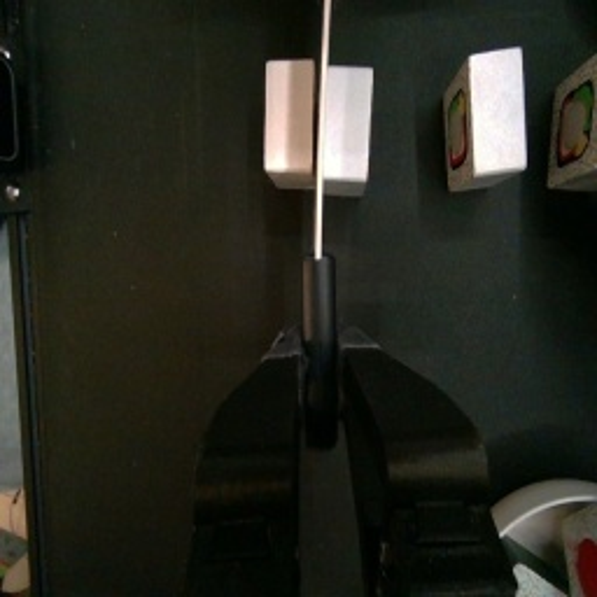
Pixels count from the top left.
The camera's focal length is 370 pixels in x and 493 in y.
What's the depth of pixel (82,40) in this frame? [cm]
Answer: 24.4 cm
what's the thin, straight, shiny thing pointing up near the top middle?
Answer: a thin metal rod or shaft
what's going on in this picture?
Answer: a black gripper is holding a tool with a black handle and a thin metal shaft over a dark surface, with some pale boxes or blocks farther up and part of a round white object at the lower right.
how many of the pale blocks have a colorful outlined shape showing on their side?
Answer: two
Which sits closer to the camera, pixel (260,521) or pixel (64,514), in this frame?
Answer: Pixel (260,521)
distance camera the black handle at (325,299)
[cm]
Answer: 12.2 cm
depth of pixel (85,82)
[cm]
Answer: 24.5 cm
